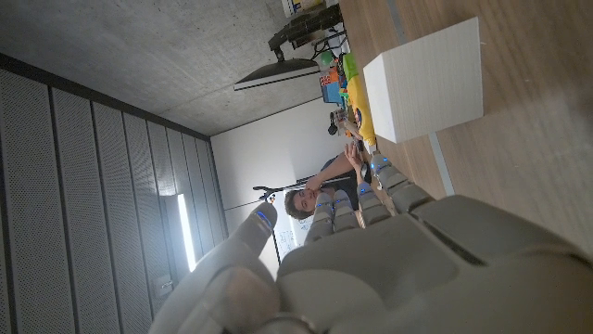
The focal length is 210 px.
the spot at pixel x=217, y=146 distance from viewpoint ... 261.9 centimetres
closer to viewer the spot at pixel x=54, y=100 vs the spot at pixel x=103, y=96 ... the spot at pixel x=54, y=100
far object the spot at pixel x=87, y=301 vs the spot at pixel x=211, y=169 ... the spot at pixel x=211, y=169
